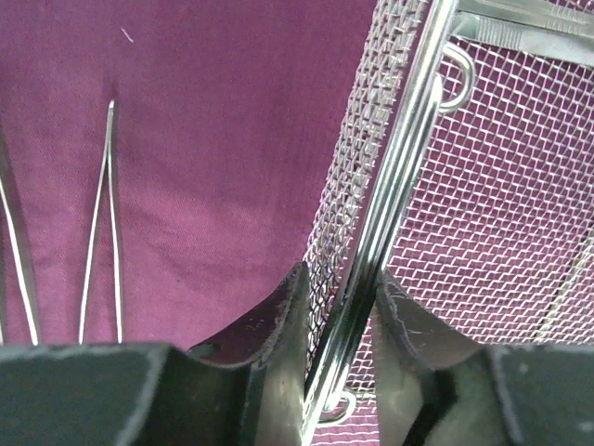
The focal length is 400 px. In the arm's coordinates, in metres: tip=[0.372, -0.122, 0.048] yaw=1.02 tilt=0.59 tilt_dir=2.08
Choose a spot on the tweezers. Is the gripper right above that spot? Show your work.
Tweezers: pixel (0, 195)
Spot straight below the gripper: (318, 239)
Error right in the image ≈ -0.112 m
Error up in the image ≈ 0.031 m
Image right, in the arm's axes = (cos(yaw), sin(yaw)) = (cos(1.02), sin(1.02)) = (0.523, 0.852)
Image up, in the arm's axes = (-sin(yaw), cos(yaw)) = (-0.852, 0.523)
Move = error right × image right + error up × image up = -0.112 × (0.523, 0.852) + 0.031 × (-0.852, 0.523) = (-0.085, -0.079) m
Target = tip + move = (0.372, -0.122) + (-0.085, -0.079) = (0.287, -0.201) m
Distance to move = √((-0.085)² + (-0.079)²) = 0.116 m
Lined up (within 0.02 m)? 0.116 ≥ 0.02, so no
